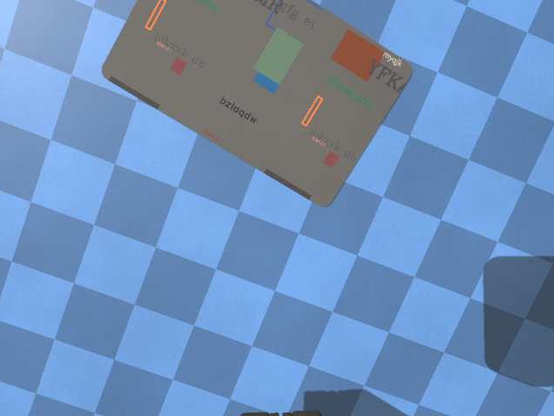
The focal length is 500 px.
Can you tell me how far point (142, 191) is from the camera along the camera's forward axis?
0.163 m

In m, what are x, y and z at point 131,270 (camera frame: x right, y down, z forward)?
(-0.050, 0.021, 0.167)

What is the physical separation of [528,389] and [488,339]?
0.026 metres

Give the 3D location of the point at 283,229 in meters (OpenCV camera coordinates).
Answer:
(0.002, 0.007, 0.169)

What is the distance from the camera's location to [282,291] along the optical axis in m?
0.173

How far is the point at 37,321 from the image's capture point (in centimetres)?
16.7

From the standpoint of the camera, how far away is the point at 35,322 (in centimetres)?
16.7

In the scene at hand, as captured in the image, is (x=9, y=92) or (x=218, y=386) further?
(x=218, y=386)

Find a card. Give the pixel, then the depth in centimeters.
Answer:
(262, 82), 15.9 centimeters

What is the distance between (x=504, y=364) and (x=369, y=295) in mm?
57

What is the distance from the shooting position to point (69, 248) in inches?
6.44

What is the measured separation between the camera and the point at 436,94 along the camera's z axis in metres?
0.166

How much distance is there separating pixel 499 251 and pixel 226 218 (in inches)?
3.76

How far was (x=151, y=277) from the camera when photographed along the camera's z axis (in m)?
0.168

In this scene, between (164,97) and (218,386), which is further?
(218,386)

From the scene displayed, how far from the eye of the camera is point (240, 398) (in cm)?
17.9

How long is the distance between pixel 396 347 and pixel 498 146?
0.077 metres
